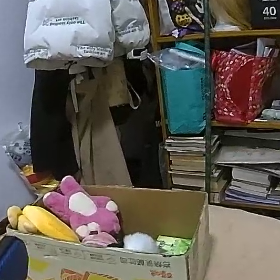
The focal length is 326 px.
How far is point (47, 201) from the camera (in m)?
0.45
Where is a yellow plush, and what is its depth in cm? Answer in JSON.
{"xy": [45, 222], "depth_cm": 37.2}
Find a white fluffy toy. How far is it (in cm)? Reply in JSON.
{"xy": [140, 242], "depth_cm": 35.5}
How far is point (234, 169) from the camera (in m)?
1.21
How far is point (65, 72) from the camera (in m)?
1.16
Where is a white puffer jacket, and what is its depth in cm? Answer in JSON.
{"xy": [82, 6], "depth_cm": 92.8}
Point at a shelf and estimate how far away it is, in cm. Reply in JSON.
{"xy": [275, 124], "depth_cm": 108.4}
